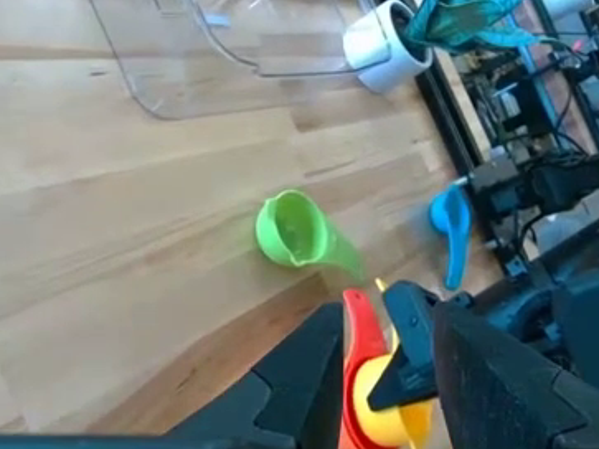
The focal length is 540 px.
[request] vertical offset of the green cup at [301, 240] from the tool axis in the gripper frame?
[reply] It's 0.114 metres down in the gripper's frame.
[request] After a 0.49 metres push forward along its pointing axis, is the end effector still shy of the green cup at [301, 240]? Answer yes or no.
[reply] no
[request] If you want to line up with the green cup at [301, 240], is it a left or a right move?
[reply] Left, judging by the image.
